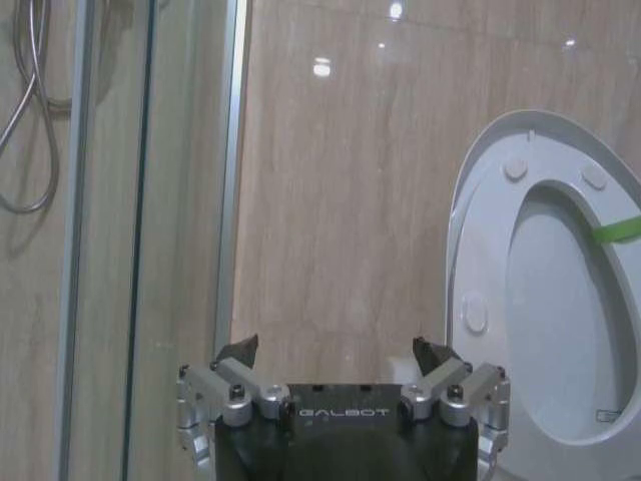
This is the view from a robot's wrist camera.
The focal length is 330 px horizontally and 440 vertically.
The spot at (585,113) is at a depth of 82.6 cm.
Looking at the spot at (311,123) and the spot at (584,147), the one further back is the spot at (311,123).
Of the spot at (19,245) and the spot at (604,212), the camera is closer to the spot at (604,212).
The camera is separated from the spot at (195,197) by 67.7 cm.
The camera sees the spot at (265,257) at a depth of 80.0 cm.
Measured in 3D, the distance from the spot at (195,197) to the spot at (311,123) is 31.2 cm.
